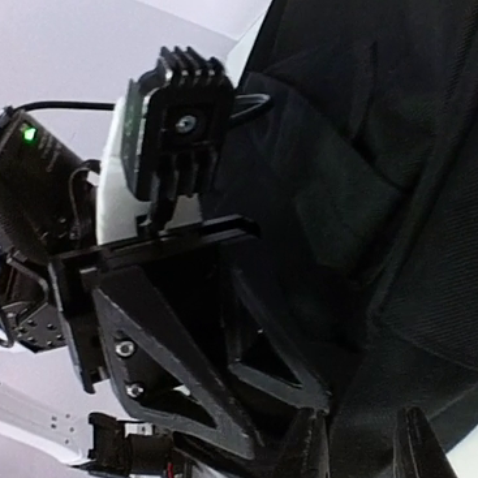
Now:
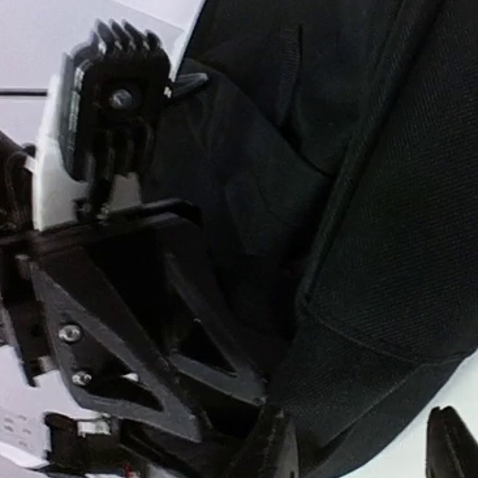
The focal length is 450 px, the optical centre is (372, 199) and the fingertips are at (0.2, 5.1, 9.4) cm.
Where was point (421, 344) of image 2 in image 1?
out of view
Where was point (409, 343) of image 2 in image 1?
out of view
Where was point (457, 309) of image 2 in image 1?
out of view
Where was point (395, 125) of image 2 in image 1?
[476, 146]
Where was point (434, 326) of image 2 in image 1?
out of view
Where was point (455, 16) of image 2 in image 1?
out of view
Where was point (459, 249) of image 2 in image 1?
out of view
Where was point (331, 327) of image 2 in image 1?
[406, 338]
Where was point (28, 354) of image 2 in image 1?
[86, 364]
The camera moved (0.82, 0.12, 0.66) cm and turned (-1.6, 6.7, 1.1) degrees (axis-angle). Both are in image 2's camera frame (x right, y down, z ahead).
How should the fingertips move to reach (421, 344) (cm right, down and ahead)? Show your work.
Same point in image 1: out of view, so can't triangulate
Depth by eye ~ 15.1 cm
Right of the camera ~ 1.7 cm
Down from the camera ~ 5.1 cm
From the fingertips = (right, down, depth) - fingertips = (1.7, 5.1, 15.1) - (0.2, 5.1, 9.4) = (1.5, 0.0, 5.7) cm
Is that point where the fingertips would close? no
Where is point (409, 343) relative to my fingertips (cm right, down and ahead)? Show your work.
Same point in image 1: out of view, so can't triangulate
Depth by eye ~ 15.1 cm
Right of the camera ~ 1.3 cm
Down from the camera ~ 5.0 cm
From the fingertips = (right, down, depth) - fingertips = (1.3, 5.0, 15.1) - (0.2, 5.1, 9.4) = (1.1, -0.1, 5.7) cm
Is that point where the fingertips would close? no
